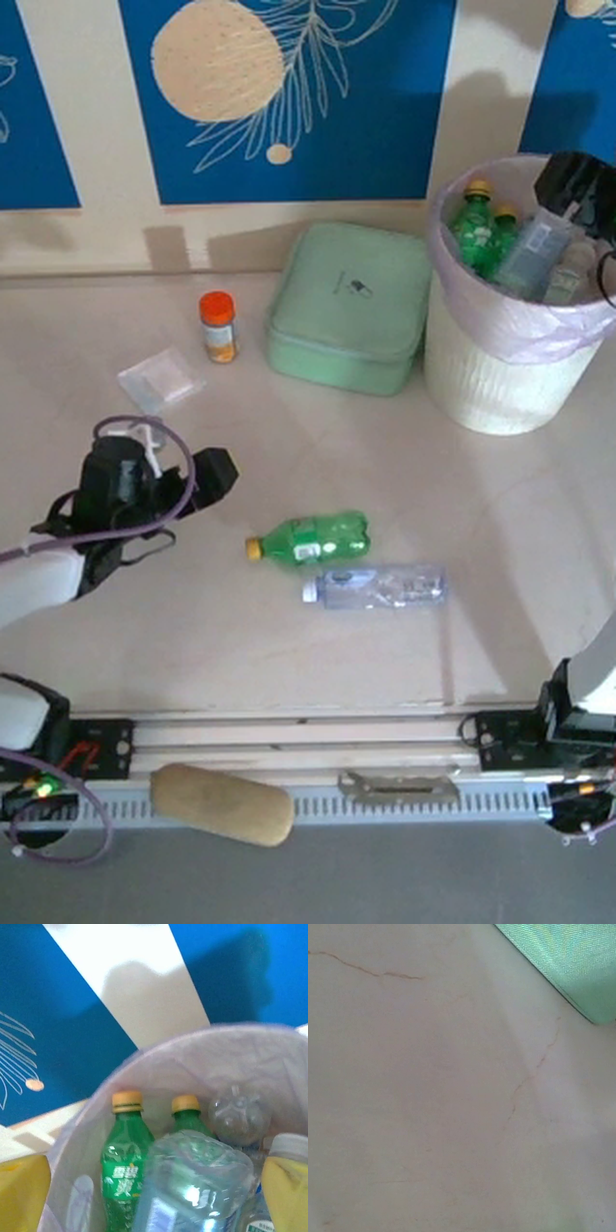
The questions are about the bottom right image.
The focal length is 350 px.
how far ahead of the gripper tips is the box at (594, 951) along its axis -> 234 millimetres.
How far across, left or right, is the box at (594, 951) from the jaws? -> Right 102 millimetres.
